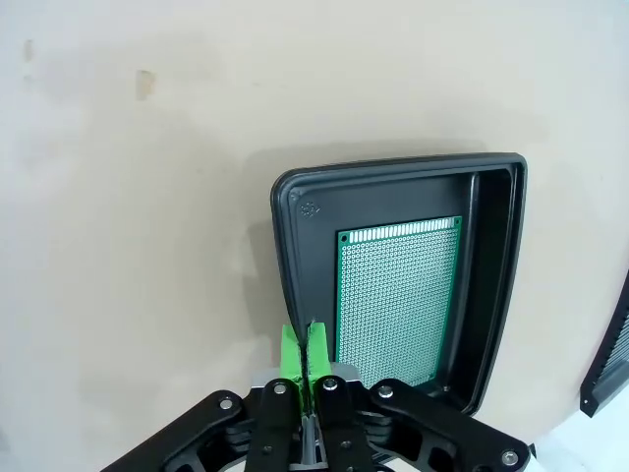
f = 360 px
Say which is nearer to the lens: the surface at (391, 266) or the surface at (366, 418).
the surface at (366, 418)
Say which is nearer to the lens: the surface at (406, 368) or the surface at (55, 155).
the surface at (55, 155)
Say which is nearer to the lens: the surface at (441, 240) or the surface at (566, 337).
the surface at (441, 240)
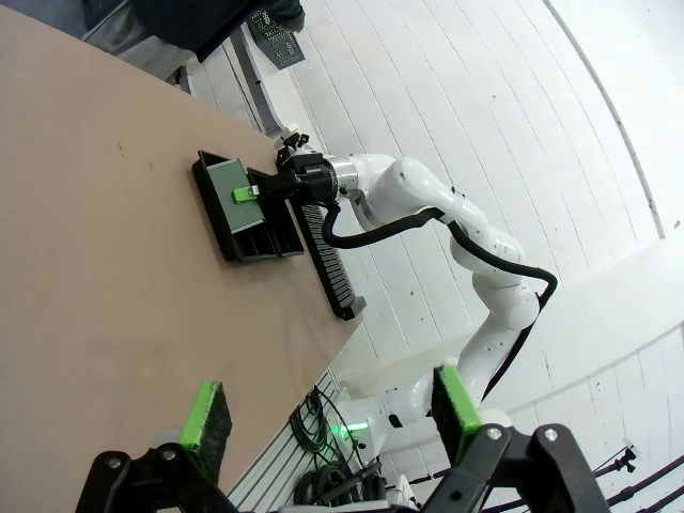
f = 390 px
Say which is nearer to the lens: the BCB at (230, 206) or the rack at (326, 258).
the BCB
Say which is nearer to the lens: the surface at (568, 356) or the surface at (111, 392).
the surface at (111, 392)
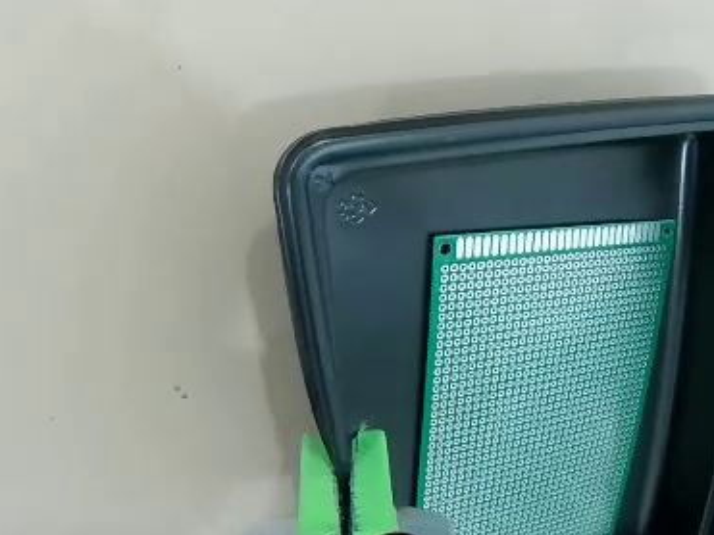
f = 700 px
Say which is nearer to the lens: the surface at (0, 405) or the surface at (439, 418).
the surface at (0, 405)
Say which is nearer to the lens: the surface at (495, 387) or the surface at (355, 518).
the surface at (355, 518)
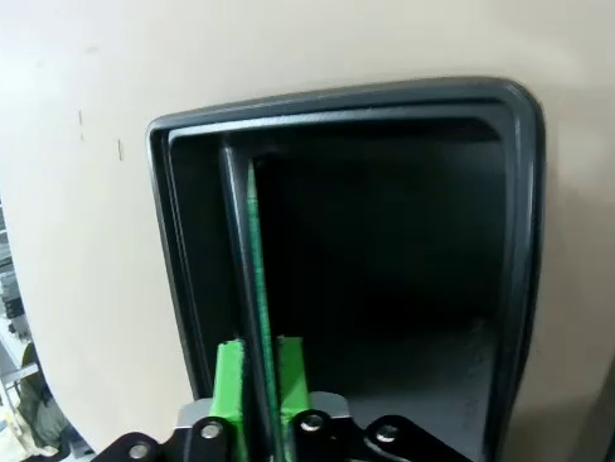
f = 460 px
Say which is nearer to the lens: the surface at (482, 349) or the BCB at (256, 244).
the surface at (482, 349)
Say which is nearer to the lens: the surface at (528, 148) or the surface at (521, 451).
the surface at (528, 148)
